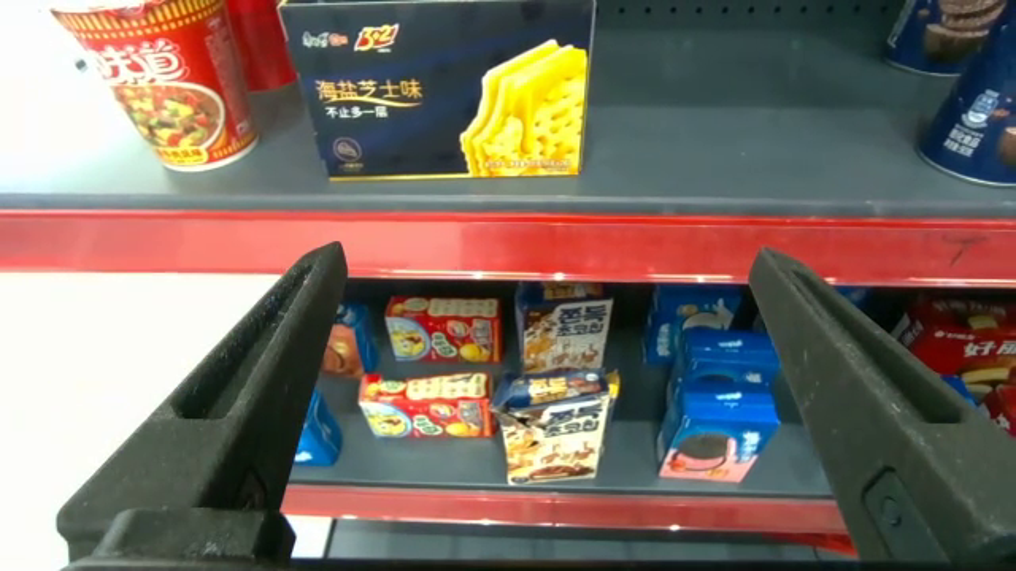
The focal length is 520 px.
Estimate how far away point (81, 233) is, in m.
0.347
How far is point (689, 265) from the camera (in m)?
0.314
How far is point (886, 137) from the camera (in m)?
0.357
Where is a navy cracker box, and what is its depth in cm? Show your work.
Position in the image: (453, 86)
Edge pixels: (302, 90), (586, 90)
Apparent size = 586 - 302 = 284 px
Physical size ~ 15.7 cm
Distance from the camera = focal length * physical size / apparent size = 520 * 15.7 / 284 = 28.7 cm
